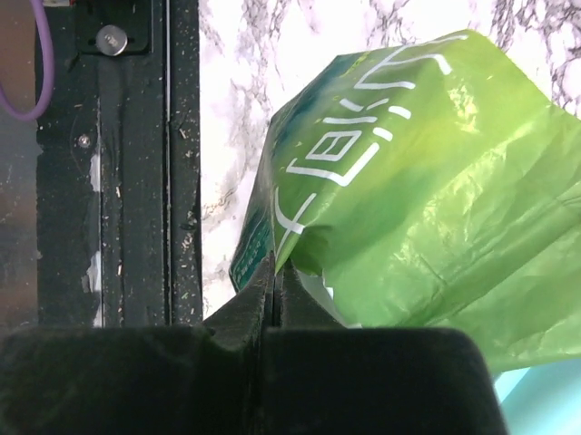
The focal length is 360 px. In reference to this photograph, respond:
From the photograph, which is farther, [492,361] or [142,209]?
[142,209]

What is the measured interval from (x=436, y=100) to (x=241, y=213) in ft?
0.768

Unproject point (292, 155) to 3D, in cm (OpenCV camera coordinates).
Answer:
(0.0, -2.7, 15.2)

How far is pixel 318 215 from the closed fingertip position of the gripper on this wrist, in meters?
0.038

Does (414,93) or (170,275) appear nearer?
(414,93)

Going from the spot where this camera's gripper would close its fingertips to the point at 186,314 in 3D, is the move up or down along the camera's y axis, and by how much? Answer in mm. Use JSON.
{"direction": "down", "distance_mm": 72}

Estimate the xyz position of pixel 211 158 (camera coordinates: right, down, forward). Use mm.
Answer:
(-79, -59, 343)

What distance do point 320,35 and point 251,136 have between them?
0.121 m

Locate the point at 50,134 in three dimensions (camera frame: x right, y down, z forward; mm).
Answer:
(-236, -83, 343)

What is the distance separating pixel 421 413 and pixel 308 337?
0.038 feet

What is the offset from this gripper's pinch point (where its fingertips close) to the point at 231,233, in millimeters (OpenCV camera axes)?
(-52, -6, 190)

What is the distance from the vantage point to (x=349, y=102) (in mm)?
151

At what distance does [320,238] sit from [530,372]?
0.696 ft

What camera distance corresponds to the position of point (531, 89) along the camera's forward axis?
0.458 ft

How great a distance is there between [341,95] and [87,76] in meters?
0.301

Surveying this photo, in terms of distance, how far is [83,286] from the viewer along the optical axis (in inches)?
13.19

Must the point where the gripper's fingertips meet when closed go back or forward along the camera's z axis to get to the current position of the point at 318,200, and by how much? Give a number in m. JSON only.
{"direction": "back", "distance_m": 0.027}

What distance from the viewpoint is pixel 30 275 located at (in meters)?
0.341

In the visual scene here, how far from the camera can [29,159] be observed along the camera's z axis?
34.4 cm

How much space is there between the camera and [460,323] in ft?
0.428

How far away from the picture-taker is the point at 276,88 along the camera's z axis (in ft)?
1.133

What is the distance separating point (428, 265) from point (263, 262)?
0.063 metres

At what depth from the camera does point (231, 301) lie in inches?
3.86

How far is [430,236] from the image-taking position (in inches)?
5.40

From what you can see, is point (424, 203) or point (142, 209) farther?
point (142, 209)
